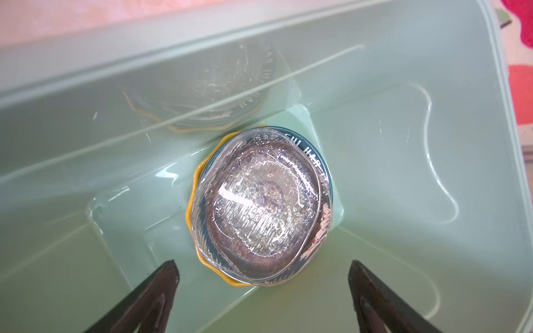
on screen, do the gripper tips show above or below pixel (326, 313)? Above.
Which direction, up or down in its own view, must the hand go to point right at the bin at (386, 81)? Up.
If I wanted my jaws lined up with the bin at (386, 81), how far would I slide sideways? 124 millimeters right.
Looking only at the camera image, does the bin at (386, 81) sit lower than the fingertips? No.
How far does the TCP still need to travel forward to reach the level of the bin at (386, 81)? 134 millimeters.
